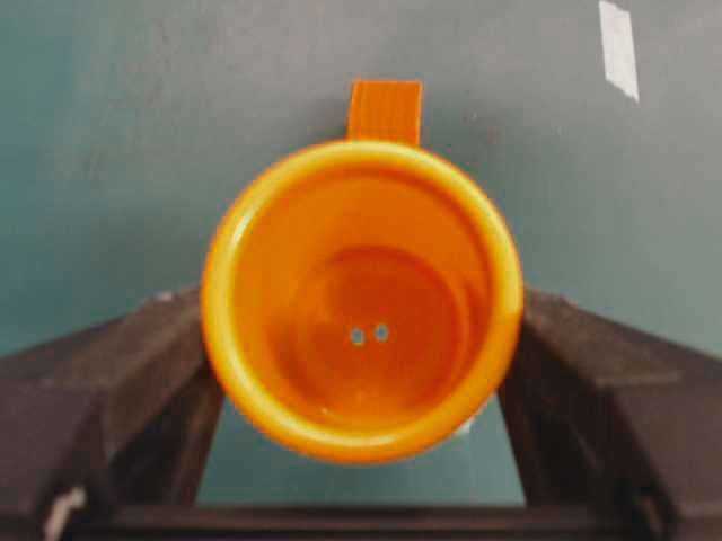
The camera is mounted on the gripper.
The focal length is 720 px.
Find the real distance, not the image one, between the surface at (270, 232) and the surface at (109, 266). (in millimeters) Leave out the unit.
132
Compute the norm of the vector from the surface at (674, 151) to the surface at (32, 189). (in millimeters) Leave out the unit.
230
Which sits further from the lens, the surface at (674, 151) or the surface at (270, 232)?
surface at (674, 151)
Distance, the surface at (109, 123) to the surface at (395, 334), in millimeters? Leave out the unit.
161
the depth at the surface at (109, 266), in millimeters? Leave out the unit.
247
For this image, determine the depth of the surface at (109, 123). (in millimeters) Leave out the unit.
266
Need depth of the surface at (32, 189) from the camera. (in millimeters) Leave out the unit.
257
